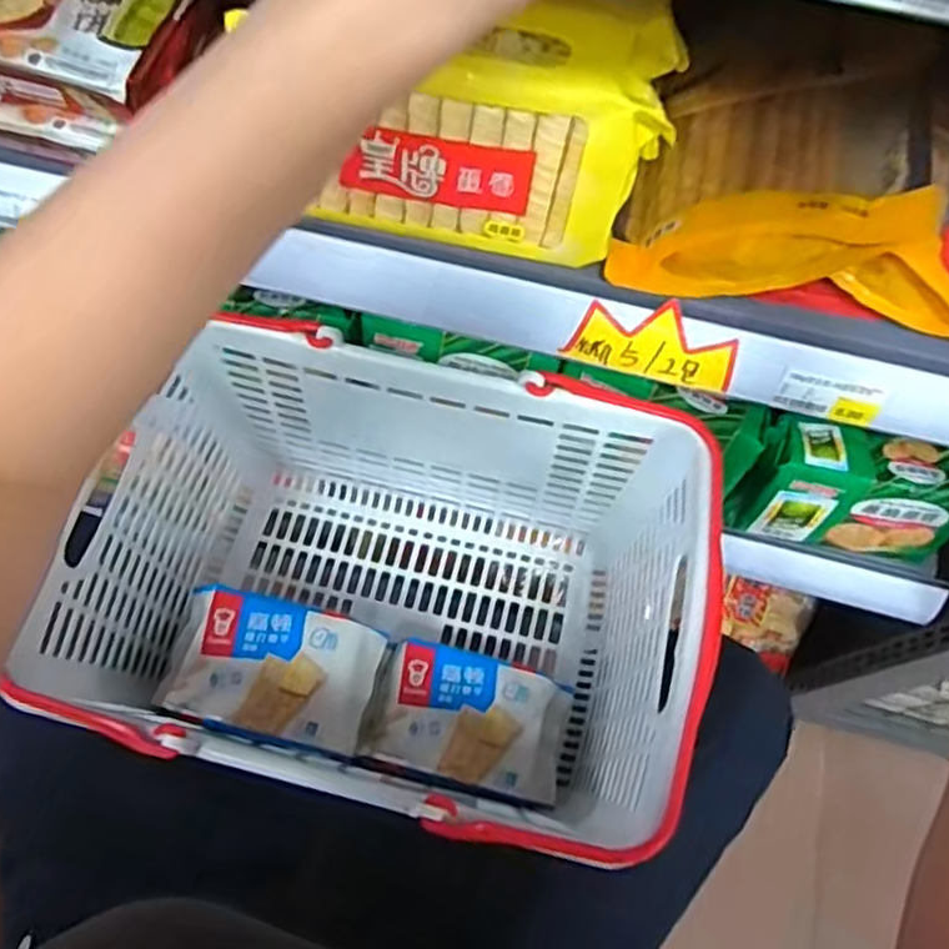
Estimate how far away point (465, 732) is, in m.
0.66
